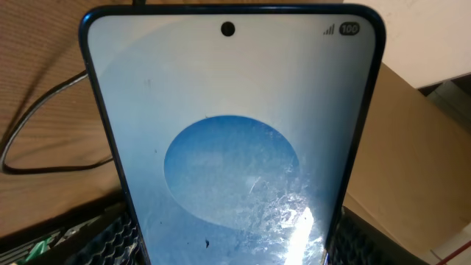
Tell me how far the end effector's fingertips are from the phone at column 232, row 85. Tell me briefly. The phone at column 232, row 85 is located 55 millimetres from the end effector's fingertips.
